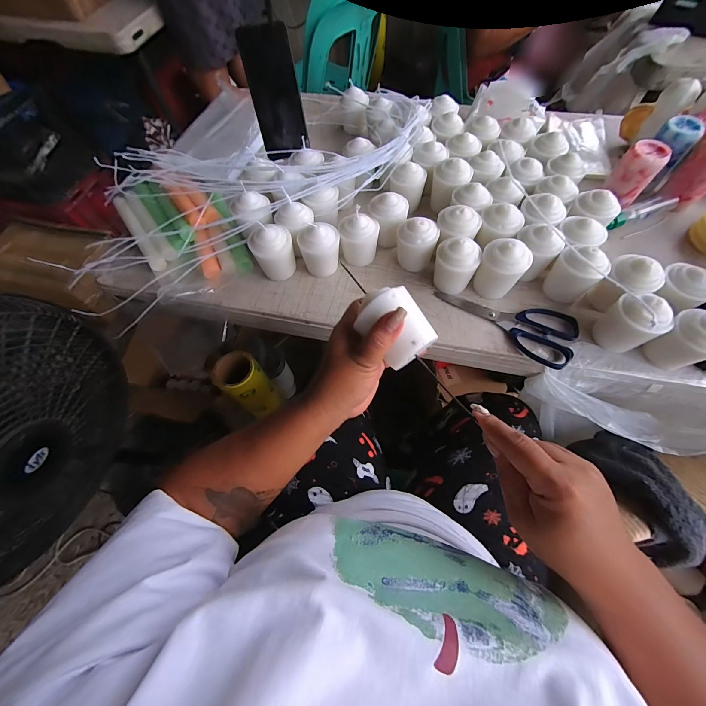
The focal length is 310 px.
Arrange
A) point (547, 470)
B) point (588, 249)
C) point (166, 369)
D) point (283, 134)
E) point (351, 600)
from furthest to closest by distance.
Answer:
point (166, 369) > point (283, 134) > point (588, 249) > point (547, 470) > point (351, 600)

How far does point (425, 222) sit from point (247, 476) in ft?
1.218

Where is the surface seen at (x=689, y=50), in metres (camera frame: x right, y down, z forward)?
(0.775, -0.699, 0.712)

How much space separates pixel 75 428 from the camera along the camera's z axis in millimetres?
493

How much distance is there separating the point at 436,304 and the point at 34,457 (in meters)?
0.602

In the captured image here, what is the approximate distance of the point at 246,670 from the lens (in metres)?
0.152

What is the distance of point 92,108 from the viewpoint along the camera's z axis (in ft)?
3.890

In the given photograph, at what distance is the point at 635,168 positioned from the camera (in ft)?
1.447

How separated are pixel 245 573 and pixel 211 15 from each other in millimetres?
1471

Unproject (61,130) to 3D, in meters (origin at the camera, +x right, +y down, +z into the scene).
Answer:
(-1.126, -0.859, 1.191)

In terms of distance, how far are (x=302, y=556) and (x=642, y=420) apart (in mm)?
535

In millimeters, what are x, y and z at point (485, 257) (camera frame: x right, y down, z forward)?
(170, -123, 398)

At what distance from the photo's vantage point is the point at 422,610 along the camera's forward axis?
19.1cm

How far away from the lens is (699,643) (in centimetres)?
20.1

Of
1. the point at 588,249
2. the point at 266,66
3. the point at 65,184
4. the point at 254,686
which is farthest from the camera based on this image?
the point at 65,184

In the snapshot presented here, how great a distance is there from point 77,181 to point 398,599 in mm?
1846

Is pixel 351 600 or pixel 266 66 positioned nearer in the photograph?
pixel 351 600

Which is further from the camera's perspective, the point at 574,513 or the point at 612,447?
the point at 612,447

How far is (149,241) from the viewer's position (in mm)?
490

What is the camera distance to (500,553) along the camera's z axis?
15.25 inches

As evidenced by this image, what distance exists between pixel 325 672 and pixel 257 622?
4.4 cm

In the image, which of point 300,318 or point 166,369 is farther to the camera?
point 166,369

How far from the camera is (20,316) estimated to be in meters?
0.410
